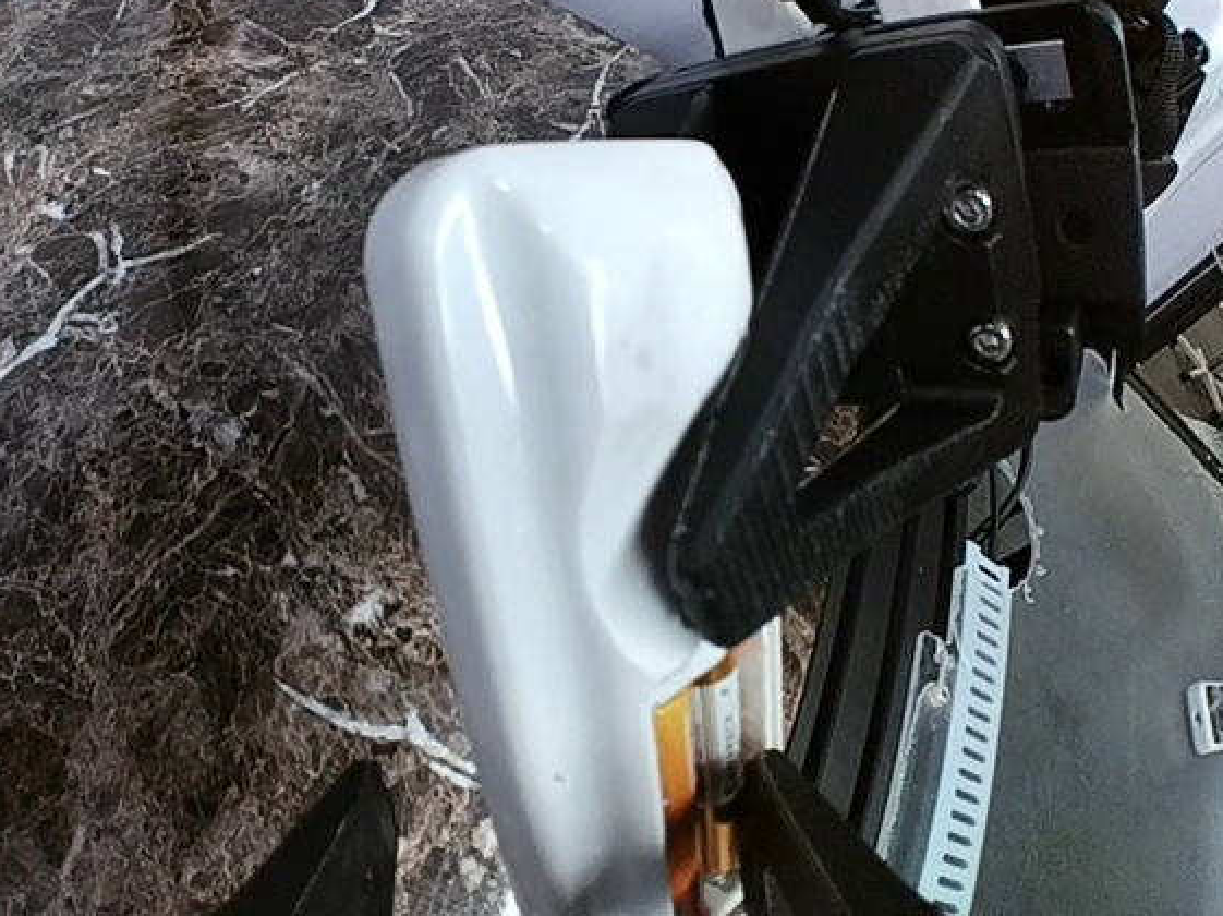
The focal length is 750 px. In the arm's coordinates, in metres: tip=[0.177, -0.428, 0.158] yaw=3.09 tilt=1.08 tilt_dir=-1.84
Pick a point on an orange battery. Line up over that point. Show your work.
Orange battery: at (681, 764)
Spot straight below the gripper: (568, 791)
Offset right in the picture ≈ 0.008 m
Offset up in the picture ≈ 0.002 m
Picture right, in the arm's axes = (cos(yaw), sin(yaw)) = (cos(3.09), sin(3.09)) = (-0.999, 0.052)
Picture up, in the arm's axes = (-sin(yaw), cos(yaw)) = (-0.052, -0.999)
Move = offset right × picture right + offset up × picture up = 0.008 × (-0.999, 0.052) + 0.002 × (-0.052, -0.999) = (-0.008, -0.002) m
Goal = tip + move = (0.177, -0.428) + (-0.008, -0.002) = (0.169, -0.430) m
Distance to move = √((-0.008)² + (-0.002)²) = 0.008 m
Lined up already (within 0.02 m)? 0.008 < 0.02, so yes
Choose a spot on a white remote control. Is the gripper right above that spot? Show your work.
White remote control: at (548, 437)
Spot straight below the gripper: (568, 791)
Offset right in the picture ≈ -0.020 m
Offset up in the picture ≈ 0.027 m
Picture right, in the arm's axes = (cos(yaw), sin(yaw)) = (cos(3.09), sin(3.09)) = (-0.999, 0.052)
Picture up, in the arm's axes = (-sin(yaw), cos(yaw)) = (-0.052, -0.999)
Move = offset right × picture right + offset up × picture up = -0.020 × (-0.999, 0.052) + 0.027 × (-0.052, -0.999) = (0.019, -0.028) m
Goal = tip + move = (0.177, -0.428) + (0.019, -0.028) = (0.196, -0.456) m
Distance to move = √(0.019² + (-0.028)²) = 0.034 m
Lined up (within 0.02 m)? 0.034 ≥ 0.02, so no
